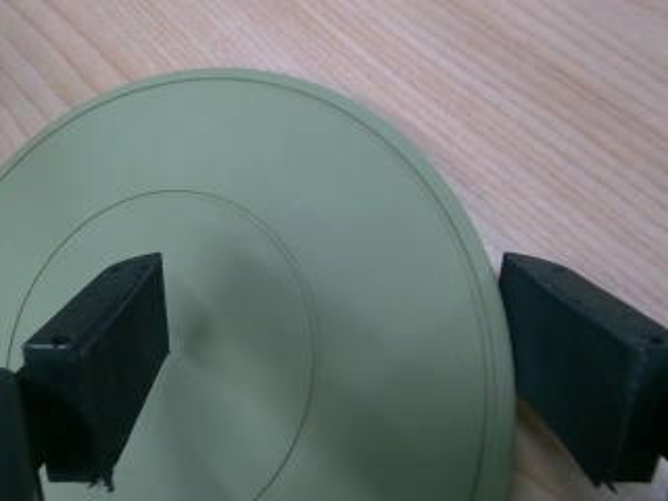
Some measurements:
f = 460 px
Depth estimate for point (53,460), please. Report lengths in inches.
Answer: 2.4 in
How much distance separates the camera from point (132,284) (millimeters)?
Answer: 77 mm
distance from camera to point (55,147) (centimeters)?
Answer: 12.6 cm
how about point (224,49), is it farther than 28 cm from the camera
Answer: no
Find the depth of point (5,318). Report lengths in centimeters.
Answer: 10.0 cm
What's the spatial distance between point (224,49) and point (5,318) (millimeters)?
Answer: 102 mm
